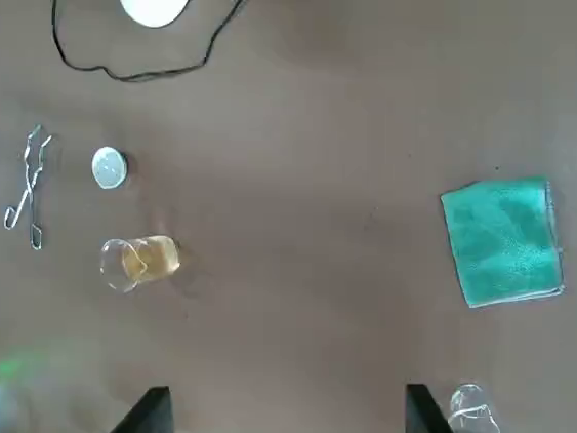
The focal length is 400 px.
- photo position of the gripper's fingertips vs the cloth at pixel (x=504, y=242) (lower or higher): lower
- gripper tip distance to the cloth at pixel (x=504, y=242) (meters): 0.39
